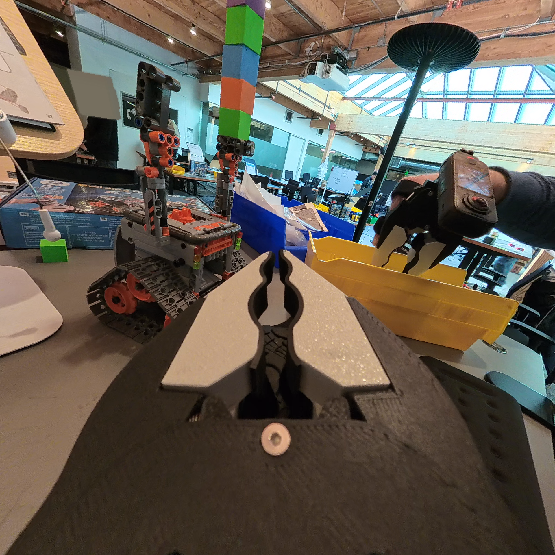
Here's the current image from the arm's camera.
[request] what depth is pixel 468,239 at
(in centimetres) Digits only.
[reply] 212.6
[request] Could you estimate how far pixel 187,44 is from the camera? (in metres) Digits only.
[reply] 4.891
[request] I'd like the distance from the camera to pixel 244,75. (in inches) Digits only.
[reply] 8.9
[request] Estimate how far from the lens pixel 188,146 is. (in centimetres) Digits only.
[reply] 422.5
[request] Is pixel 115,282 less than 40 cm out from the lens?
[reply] yes
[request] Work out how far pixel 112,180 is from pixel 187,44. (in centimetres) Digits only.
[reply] 593.2
